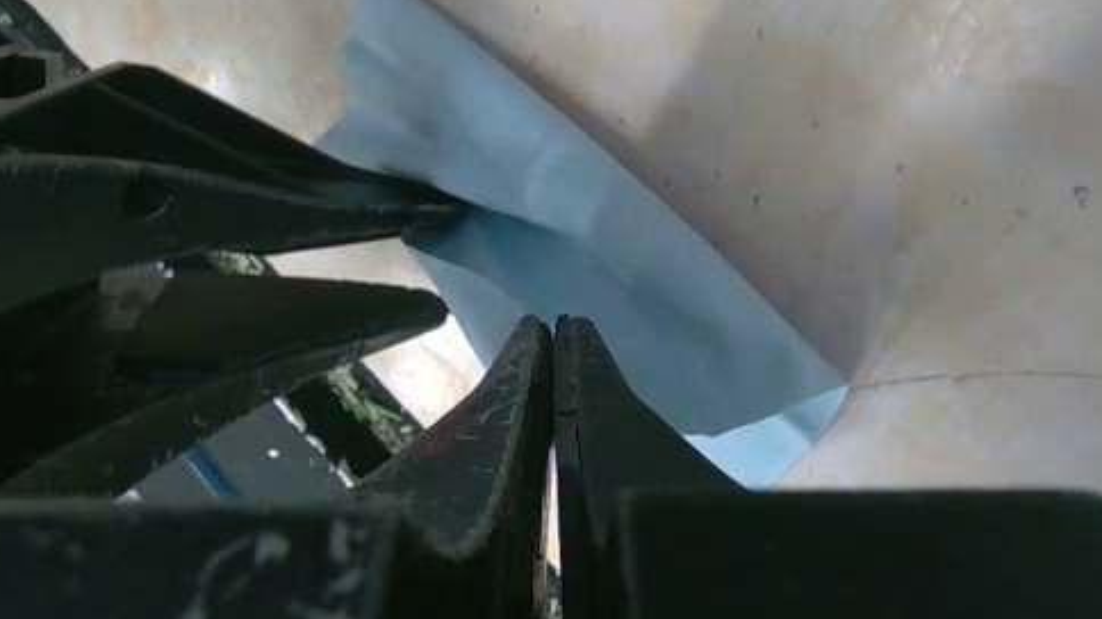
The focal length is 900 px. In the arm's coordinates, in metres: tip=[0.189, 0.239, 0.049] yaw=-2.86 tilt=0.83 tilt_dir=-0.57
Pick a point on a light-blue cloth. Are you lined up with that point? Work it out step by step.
Light-blue cloth: at (570, 237)
Spot straight below the gripper: (662, 276)
Gap right in the picture: about -0.023 m
Gap up in the picture: about 0.004 m
Picture right, in the arm's axes = (cos(yaw), sin(yaw)) = (cos(-2.86), sin(-2.86)) = (-0.961, -0.278)
Picture up, in the arm's axes = (-sin(yaw), cos(yaw)) = (0.278, -0.961)
Move = gap right * picture right + gap up * picture up = -0.023 * (-0.961, -0.278) + 0.004 * (0.278, -0.961) = (0.023, 0.003) m
Goal = tip + move = (0.189, 0.239) + (0.023, 0.003) = (0.212, 0.242) m
Distance to move = sqrt(0.023^2 + 0.003^2) = 0.023 m
Lined up (within 0.02 m)? 0.023 >= 0.02, so no
